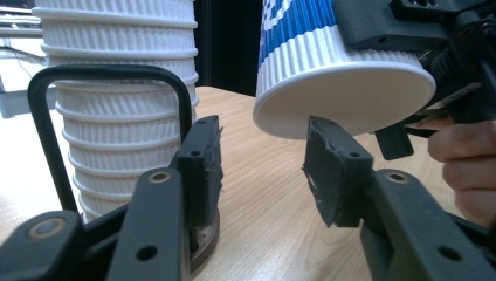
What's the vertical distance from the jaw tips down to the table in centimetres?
10 cm

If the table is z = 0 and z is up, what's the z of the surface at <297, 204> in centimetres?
0 cm

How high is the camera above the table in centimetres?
15 cm

